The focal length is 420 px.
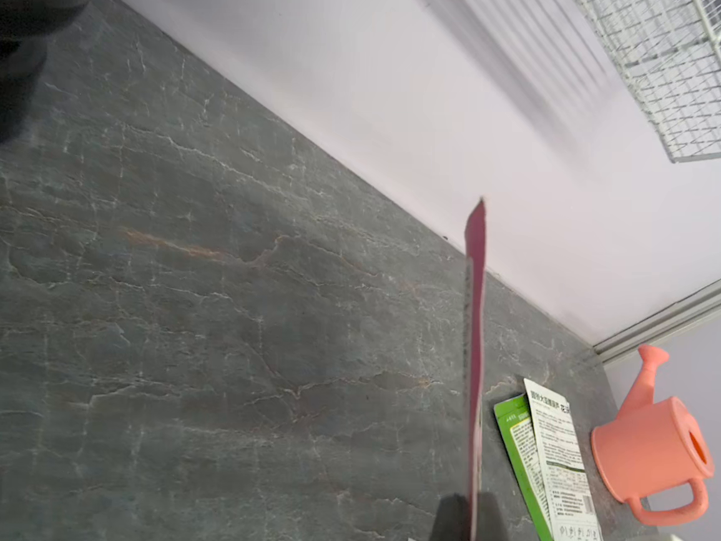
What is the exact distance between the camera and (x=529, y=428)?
425 mm

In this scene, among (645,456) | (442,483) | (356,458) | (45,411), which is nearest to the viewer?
(45,411)

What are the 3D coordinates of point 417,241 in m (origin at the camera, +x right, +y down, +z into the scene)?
(0.070, -0.031, 0.487)

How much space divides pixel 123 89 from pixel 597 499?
59.4cm

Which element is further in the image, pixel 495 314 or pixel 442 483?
pixel 495 314

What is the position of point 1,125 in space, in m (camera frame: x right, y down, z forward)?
(-0.173, -0.067, 0.260)

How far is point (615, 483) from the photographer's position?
1.555 feet

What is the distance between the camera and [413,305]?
0.420 metres

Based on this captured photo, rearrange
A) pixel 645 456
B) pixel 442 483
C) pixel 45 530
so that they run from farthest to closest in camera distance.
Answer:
1. pixel 645 456
2. pixel 442 483
3. pixel 45 530

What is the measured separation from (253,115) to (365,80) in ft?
0.368

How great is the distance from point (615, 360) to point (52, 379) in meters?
0.774

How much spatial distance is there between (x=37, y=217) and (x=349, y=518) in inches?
9.08

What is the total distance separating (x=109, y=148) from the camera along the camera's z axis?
30.8 cm

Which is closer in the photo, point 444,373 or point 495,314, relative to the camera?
point 444,373

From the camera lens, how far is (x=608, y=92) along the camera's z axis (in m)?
0.421

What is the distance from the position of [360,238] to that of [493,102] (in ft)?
0.654

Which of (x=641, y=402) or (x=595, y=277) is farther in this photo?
(x=595, y=277)

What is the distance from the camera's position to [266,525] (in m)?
0.242

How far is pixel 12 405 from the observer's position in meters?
0.215

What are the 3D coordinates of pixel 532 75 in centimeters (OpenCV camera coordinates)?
(18.2, -19.2, 41.7)

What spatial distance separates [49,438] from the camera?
0.703 ft

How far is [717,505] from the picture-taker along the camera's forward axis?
0.505 m

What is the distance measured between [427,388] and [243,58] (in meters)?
0.333
